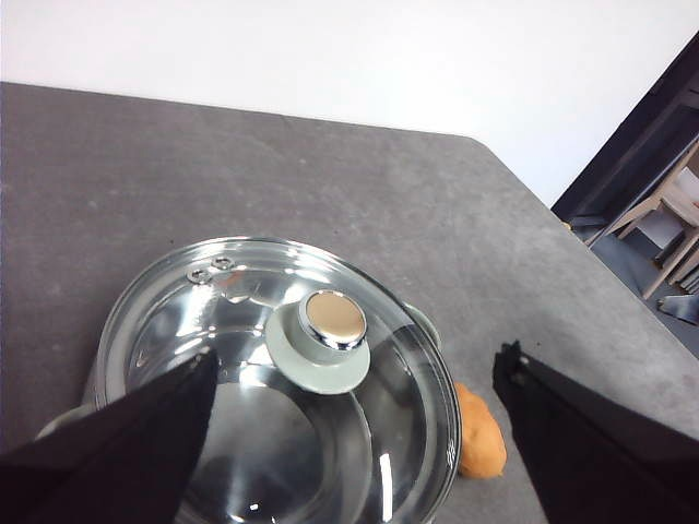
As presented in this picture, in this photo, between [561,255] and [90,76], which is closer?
[90,76]

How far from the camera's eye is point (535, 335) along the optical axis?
716mm

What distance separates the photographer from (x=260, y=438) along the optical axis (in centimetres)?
40.8

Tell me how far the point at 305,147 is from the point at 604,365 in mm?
567

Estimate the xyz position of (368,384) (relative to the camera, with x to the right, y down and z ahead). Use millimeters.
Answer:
(9, 103, 417)

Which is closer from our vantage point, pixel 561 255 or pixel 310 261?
pixel 310 261

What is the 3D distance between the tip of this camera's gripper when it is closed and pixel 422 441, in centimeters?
24.4

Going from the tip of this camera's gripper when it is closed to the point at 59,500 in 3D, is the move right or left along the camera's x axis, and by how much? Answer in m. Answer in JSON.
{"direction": "left", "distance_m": 0.043}

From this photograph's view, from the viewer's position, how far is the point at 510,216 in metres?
0.954

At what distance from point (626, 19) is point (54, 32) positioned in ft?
3.553

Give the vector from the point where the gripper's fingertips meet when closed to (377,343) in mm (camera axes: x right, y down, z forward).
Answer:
(16, 40, 277)

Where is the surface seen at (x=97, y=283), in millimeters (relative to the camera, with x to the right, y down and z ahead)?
(-245, 19, 469)

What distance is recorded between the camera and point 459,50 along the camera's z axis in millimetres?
930

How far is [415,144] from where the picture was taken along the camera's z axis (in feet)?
3.285

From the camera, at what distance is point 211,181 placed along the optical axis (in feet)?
2.108

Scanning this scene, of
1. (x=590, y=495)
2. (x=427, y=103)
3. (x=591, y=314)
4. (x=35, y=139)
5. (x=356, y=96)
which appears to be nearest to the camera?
(x=590, y=495)

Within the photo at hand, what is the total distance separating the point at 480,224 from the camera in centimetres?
88.1

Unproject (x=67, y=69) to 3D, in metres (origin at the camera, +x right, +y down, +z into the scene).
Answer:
(-0.374, -0.249, 0.640)

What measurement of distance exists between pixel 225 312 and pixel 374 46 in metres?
0.621

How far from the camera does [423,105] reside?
0.998m

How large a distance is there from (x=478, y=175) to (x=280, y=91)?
1.456ft

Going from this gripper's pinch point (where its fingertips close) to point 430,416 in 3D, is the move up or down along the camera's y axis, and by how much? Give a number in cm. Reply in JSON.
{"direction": "down", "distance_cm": 8.6}

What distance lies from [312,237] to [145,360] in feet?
1.164

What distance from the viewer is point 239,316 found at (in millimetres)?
392

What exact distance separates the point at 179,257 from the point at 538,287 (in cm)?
62.8

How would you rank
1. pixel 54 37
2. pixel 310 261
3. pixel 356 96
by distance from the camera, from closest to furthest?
pixel 310 261 → pixel 54 37 → pixel 356 96
